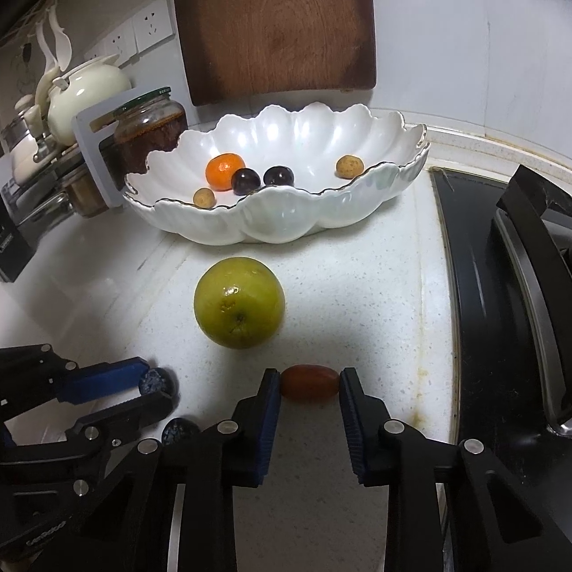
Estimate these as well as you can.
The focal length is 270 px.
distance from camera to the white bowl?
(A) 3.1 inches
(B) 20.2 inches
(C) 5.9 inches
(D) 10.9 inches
(C) 5.9 inches

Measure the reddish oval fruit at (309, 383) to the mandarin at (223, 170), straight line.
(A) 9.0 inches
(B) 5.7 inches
(A) 9.0 inches

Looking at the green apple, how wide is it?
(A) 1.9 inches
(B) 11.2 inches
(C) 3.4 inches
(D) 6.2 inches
(A) 1.9 inches

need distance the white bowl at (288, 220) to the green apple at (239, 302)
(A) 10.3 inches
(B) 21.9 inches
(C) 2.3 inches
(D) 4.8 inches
(C) 2.3 inches

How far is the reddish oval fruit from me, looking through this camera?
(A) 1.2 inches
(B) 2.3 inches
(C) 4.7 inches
(C) 4.7 inches

